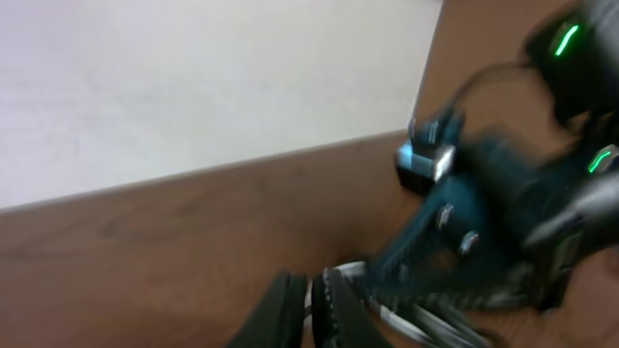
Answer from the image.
From the viewpoint of this photo, point (66,190) is 456 mm away.
Seen from the camera, point (199,294) lies at a depth of 352 mm.
The distance between the lens and point (399,130) is 876 mm.
Of the two, point (268,41) and point (526,294), the one nearest the camera is point (526,294).
The z-distance from the camera to point (78,100) is 414 mm.
From the viewpoint of this photo, point (536,130) is 681 mm away.
A string stretched from point (78,100) to point (66,190) would measure 139 mm.
